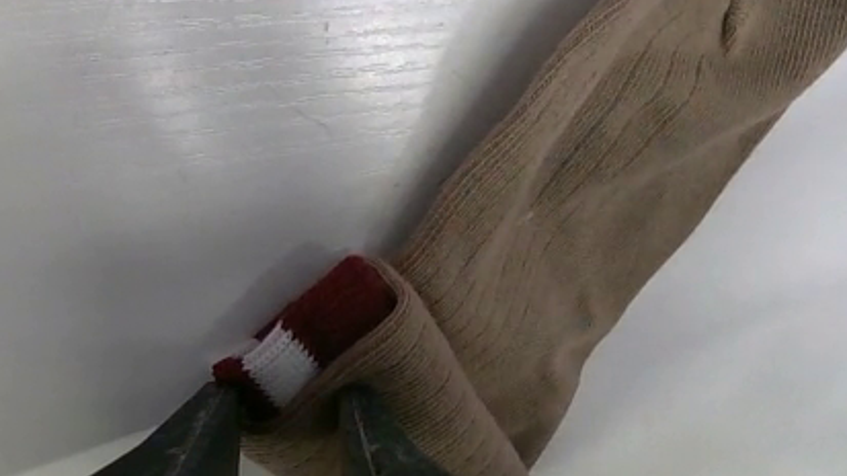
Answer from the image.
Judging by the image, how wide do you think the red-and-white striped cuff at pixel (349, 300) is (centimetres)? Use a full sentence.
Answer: The true width of the red-and-white striped cuff at pixel (349, 300) is 1.3 cm.
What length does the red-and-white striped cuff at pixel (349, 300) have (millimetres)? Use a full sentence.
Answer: Lengthwise, the red-and-white striped cuff at pixel (349, 300) comes in at around 33 mm.
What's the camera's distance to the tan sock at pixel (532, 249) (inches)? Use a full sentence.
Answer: Seen from the camera, the tan sock at pixel (532, 249) lies at a depth of 6.5 in.
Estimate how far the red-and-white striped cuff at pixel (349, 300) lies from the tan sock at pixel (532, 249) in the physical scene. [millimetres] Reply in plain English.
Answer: Straight-line distance, the tan sock at pixel (532, 249) to the red-and-white striped cuff at pixel (349, 300): 44 mm.
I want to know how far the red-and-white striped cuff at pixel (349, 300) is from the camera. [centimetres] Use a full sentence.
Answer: Measured from the camera, the red-and-white striped cuff at pixel (349, 300) is 14.6 cm away.
